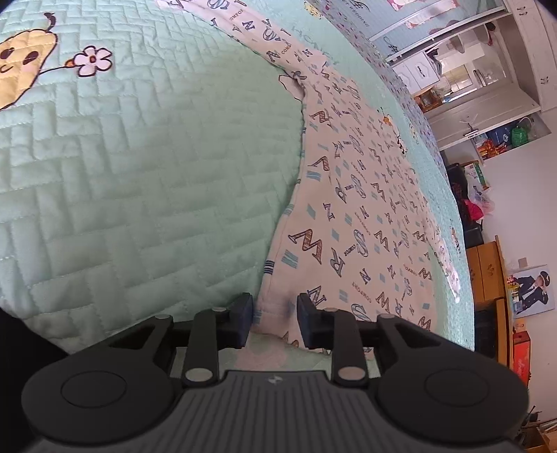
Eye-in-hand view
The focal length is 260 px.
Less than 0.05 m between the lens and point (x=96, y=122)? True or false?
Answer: False.
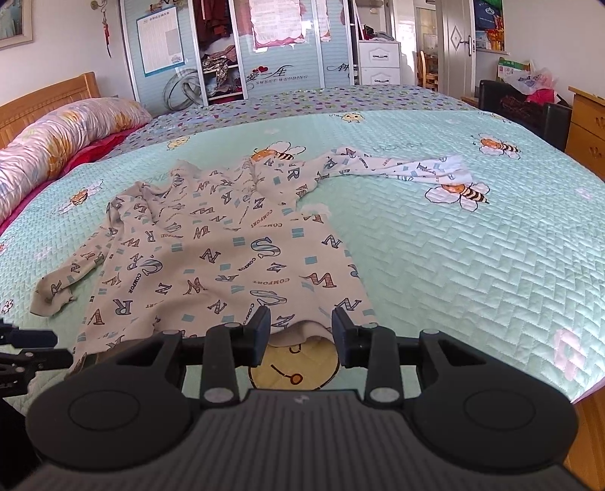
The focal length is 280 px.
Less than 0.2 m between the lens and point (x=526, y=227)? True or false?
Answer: False.
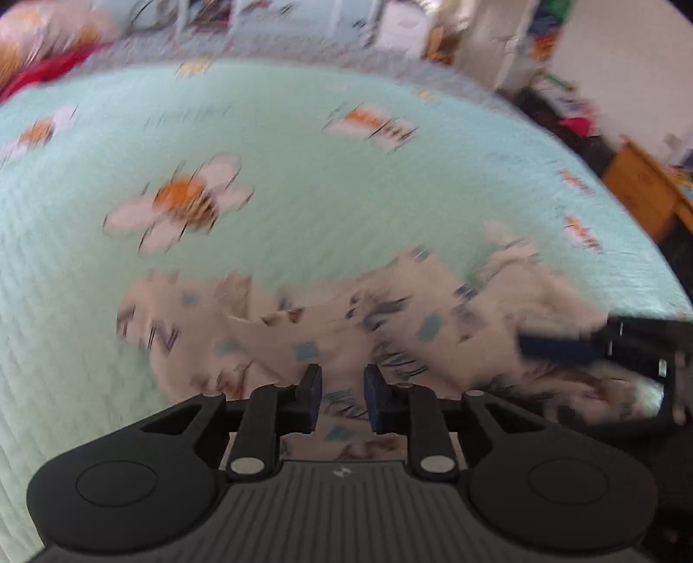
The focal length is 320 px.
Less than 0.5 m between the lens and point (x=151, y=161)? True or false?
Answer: True.
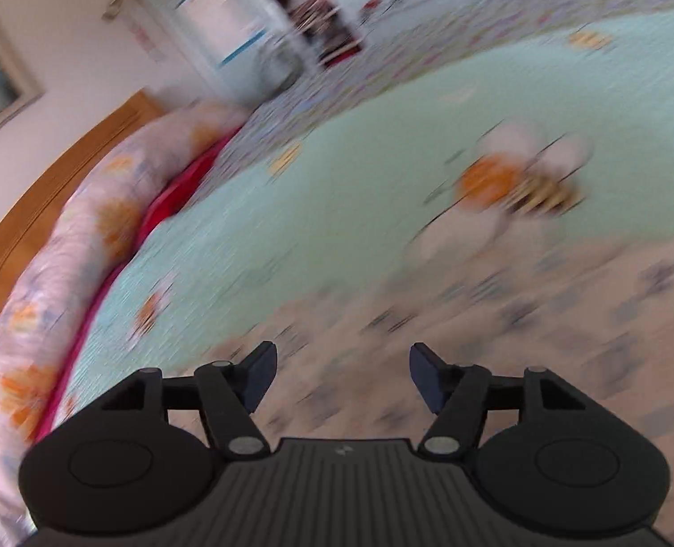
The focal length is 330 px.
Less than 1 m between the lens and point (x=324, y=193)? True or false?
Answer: True.
